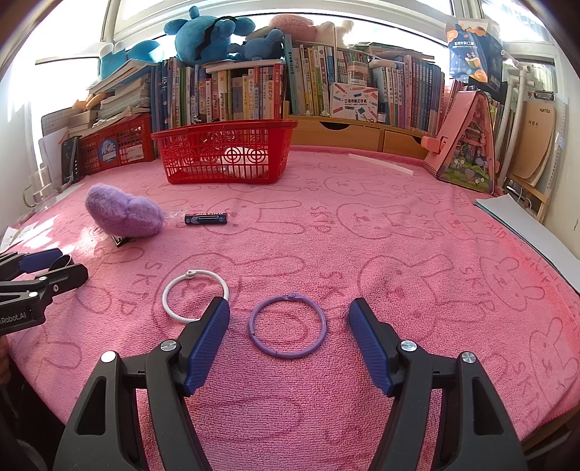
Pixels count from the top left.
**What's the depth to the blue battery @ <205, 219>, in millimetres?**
197 mm from the camera.

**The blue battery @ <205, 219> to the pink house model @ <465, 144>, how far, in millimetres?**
It's about 529 mm.

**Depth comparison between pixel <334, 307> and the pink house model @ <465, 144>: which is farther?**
It's the pink house model @ <465, 144>.

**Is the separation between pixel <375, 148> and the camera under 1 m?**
yes

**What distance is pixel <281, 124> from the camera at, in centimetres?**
I'd estimate 24.0 cm.

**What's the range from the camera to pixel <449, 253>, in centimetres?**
The camera is 17.3 cm from pixel <449, 253>.

